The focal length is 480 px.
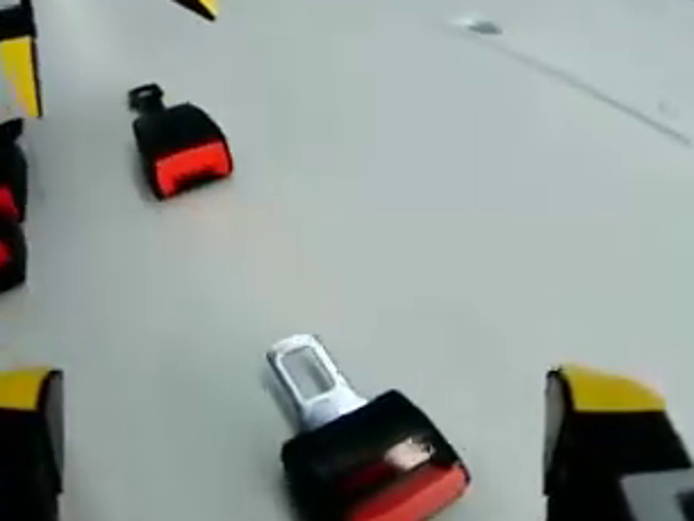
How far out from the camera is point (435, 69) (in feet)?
1.25

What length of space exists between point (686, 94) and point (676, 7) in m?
0.41

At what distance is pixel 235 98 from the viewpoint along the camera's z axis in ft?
1.14

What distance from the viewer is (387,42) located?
1.394 ft

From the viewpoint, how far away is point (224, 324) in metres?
0.21

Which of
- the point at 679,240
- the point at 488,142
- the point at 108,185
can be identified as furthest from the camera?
the point at 488,142

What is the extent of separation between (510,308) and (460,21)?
1.243 ft

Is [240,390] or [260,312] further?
[260,312]

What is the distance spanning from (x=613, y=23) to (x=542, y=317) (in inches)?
19.41

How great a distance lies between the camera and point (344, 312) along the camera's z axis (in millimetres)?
215

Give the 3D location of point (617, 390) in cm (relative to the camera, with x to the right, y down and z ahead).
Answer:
(6.3, 3.3, 9.6)

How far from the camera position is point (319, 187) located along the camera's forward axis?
274 millimetres

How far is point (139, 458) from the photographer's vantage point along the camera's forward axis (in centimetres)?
16.2

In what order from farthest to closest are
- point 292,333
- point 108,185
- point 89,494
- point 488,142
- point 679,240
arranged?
1. point 488,142
2. point 108,185
3. point 679,240
4. point 292,333
5. point 89,494

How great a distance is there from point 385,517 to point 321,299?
110 millimetres

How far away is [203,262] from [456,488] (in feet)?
0.52

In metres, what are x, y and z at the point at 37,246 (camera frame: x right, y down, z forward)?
(-0.176, -0.001, 0.235)

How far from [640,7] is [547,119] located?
0.47m

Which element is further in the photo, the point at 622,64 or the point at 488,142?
the point at 622,64

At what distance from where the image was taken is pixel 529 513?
15.0 centimetres

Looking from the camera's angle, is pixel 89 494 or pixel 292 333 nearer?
pixel 89 494

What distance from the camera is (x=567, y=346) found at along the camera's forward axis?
19.8cm

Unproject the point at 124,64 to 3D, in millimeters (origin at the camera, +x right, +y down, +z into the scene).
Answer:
(-218, -187, 405)
